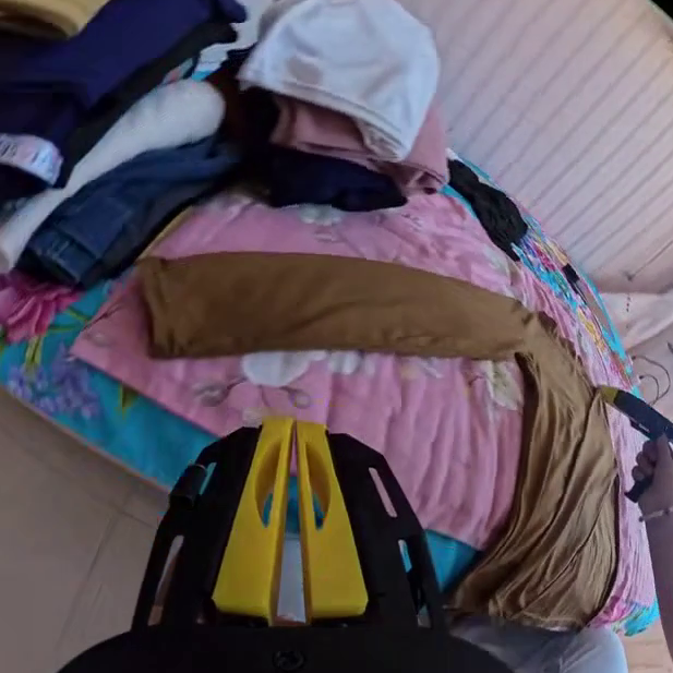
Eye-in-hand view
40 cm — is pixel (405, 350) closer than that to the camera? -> yep
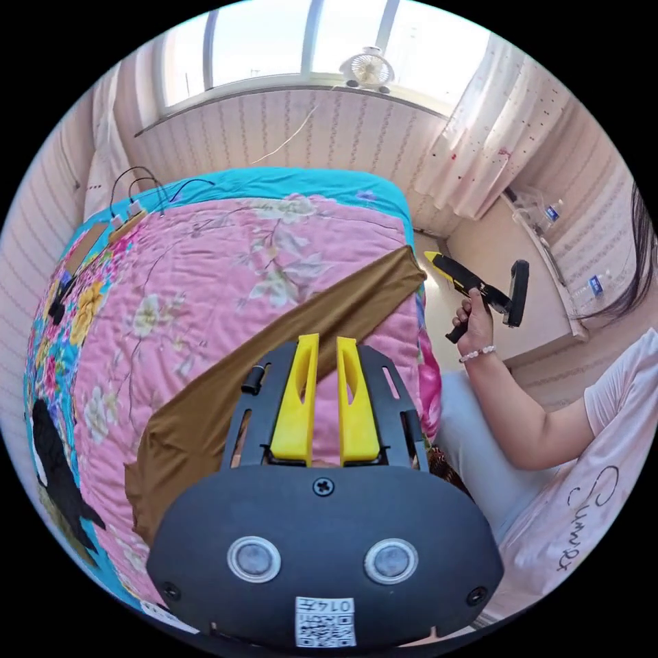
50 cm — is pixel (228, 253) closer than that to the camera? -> yep
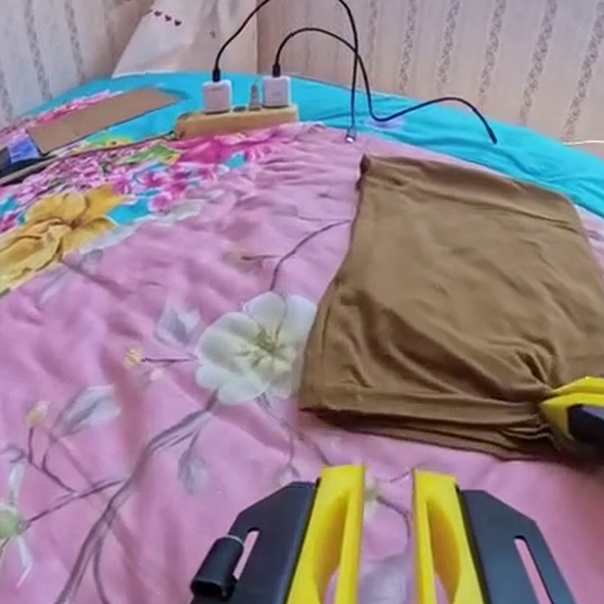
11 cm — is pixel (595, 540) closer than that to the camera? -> nope
